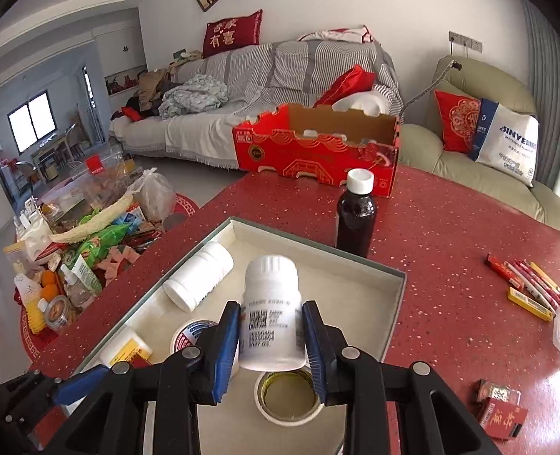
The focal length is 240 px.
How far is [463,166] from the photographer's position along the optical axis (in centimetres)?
69.5

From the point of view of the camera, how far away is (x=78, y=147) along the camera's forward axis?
127.22 inches

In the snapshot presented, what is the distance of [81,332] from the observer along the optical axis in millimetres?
189

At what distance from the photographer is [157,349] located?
179 mm

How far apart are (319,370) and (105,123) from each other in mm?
4946

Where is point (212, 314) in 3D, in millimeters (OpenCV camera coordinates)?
(-65, 84, 212)

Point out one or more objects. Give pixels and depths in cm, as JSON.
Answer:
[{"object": "white cap", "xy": [360, 182], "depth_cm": 19.7}, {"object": "printed label", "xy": [271, 315], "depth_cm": 9.9}]

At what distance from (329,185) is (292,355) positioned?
1.108 ft

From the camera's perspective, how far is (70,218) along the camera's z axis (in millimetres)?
468

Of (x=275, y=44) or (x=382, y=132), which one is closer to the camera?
(x=382, y=132)

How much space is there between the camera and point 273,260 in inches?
4.71

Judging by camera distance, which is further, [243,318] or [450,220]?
[450,220]

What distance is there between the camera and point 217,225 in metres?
0.327

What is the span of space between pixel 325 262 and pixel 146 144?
2037 millimetres

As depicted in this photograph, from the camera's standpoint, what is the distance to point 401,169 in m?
0.442

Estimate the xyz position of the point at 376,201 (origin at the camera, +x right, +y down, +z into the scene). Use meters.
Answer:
(0.151, -0.043, 0.351)

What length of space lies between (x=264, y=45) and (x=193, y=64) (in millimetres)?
828

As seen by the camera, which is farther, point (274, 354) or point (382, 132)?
point (382, 132)
